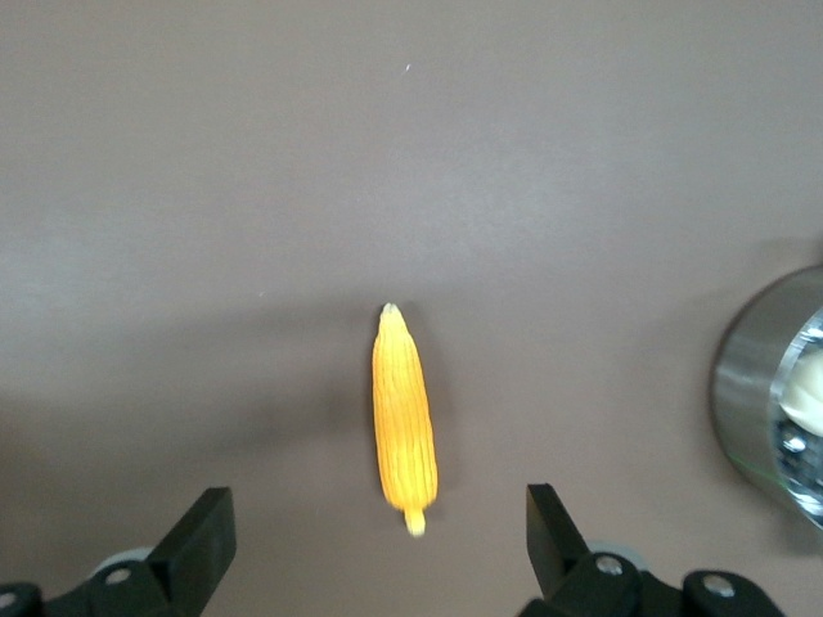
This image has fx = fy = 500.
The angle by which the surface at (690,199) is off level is 0°.
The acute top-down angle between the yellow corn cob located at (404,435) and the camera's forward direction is 4°.
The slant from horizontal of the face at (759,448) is 83°.
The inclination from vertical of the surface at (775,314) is 9°.
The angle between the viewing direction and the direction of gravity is 7°.
